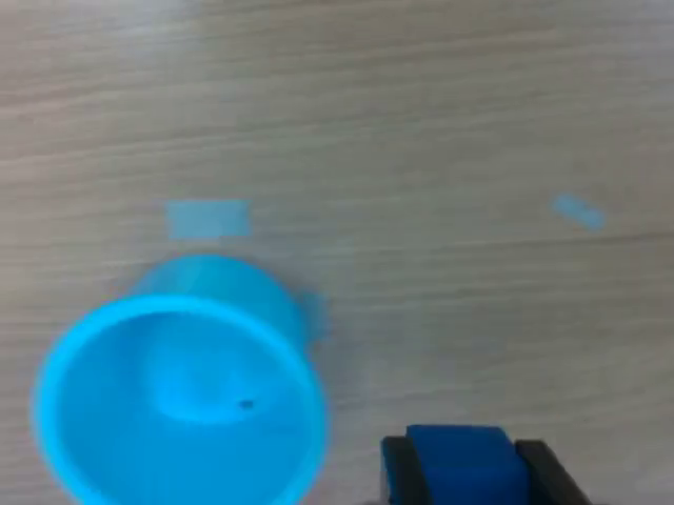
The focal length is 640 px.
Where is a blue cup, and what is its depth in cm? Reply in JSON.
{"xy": [179, 397], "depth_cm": 30.0}
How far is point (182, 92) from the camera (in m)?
0.261
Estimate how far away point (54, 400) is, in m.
0.222
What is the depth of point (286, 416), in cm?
28.0
